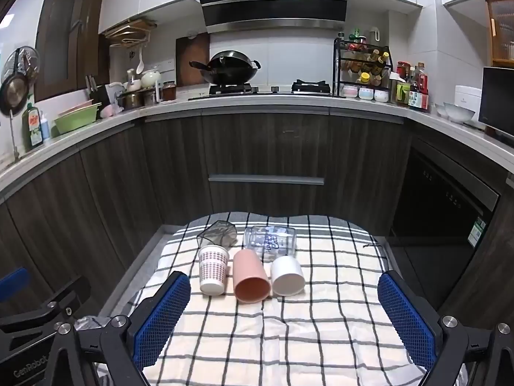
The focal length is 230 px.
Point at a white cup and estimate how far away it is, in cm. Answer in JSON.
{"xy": [285, 269], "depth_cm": 43.1}
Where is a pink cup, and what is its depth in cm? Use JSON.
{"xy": [244, 289], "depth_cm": 43.7}
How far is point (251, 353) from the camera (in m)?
0.333
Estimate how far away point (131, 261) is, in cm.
99.8
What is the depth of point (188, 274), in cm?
48.7
